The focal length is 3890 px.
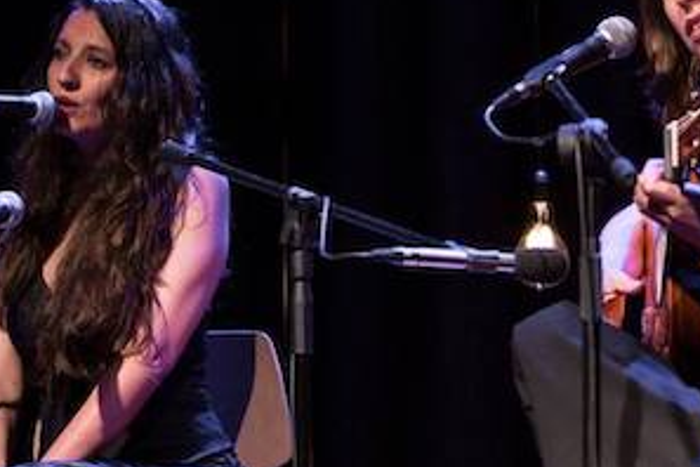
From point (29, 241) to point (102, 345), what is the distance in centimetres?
43

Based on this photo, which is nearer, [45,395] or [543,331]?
[543,331]

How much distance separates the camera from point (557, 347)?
5.37m

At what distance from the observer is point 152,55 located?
7.89 m

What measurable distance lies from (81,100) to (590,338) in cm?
288

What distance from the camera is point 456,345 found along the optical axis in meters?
9.70

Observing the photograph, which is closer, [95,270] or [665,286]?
[665,286]

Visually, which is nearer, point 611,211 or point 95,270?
point 95,270

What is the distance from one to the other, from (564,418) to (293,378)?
0.78 m

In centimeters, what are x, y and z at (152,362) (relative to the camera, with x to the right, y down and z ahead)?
(-38, 25, 744)

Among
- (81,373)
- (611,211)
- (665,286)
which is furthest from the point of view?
(611,211)

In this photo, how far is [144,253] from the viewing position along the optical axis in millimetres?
7610

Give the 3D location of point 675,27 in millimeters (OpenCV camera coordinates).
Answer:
(542, -344, 6463)

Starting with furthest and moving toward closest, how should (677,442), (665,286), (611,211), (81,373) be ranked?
(611,211), (81,373), (665,286), (677,442)

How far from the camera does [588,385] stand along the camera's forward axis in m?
5.03

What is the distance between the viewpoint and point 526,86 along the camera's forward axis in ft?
17.9

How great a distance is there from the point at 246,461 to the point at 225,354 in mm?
233

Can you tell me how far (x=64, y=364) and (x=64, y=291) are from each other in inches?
6.2

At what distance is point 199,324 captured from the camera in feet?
25.3

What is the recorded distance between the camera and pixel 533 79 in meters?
5.44

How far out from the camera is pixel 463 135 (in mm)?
9810

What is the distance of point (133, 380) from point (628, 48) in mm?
2116

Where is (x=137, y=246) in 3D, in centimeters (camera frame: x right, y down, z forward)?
(-41, 3, 760)
